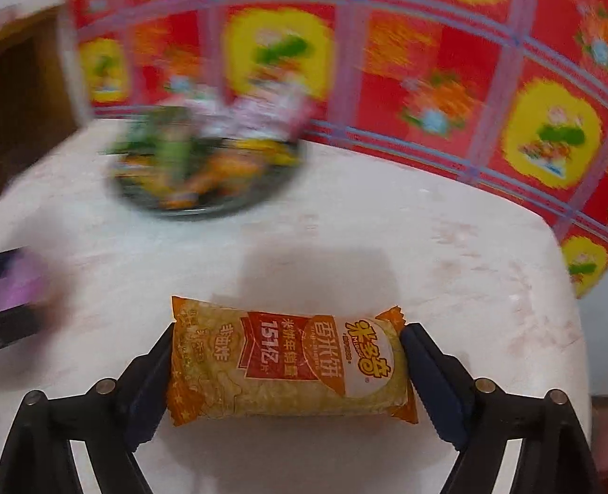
(1) Which is farther from the spot the photo was taken from, the spot at (219, 240) or the spot at (166, 296)?
Solution: The spot at (219, 240)
(2) Given the spot at (201, 53) and the spot at (477, 212), return the one farther from the camera.
Solution: The spot at (201, 53)
(3) How far does the camera sit from the spot at (322, 276)?
Solution: Around 162 millimetres
